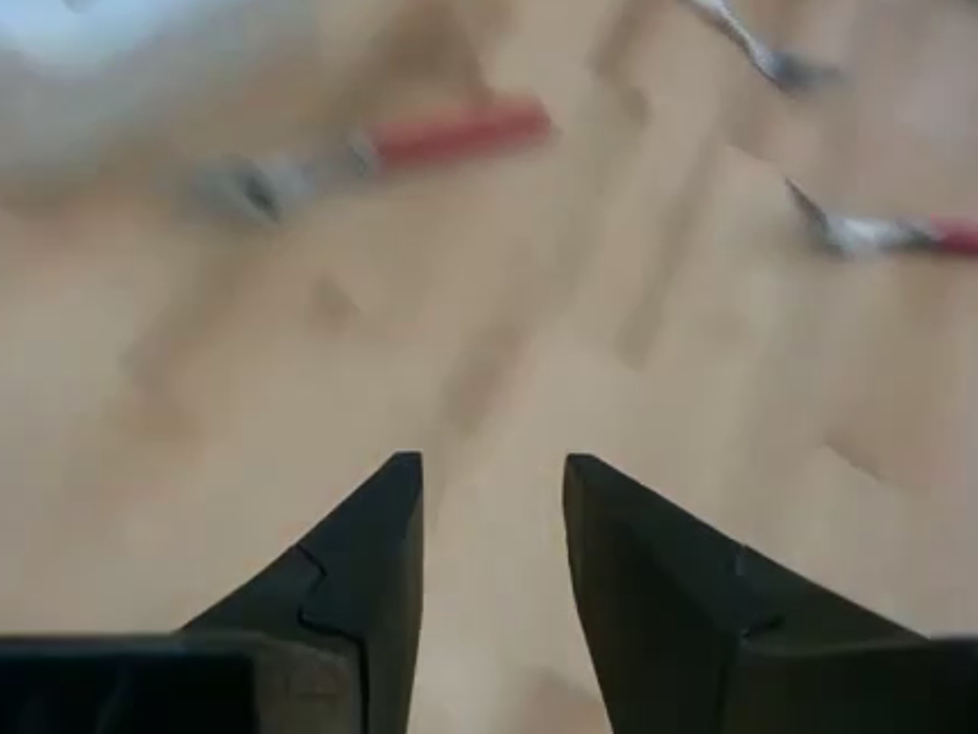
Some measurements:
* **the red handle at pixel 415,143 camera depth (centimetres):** 33.4
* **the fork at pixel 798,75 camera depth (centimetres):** 42.2
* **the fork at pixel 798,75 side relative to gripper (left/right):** right
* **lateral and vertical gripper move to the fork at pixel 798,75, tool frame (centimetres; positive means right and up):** [20.2, 6.4]
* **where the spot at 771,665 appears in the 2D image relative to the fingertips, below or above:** below
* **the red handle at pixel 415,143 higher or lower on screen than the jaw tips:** higher
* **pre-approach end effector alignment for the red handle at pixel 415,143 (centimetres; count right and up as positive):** [-1.8, 3.2]
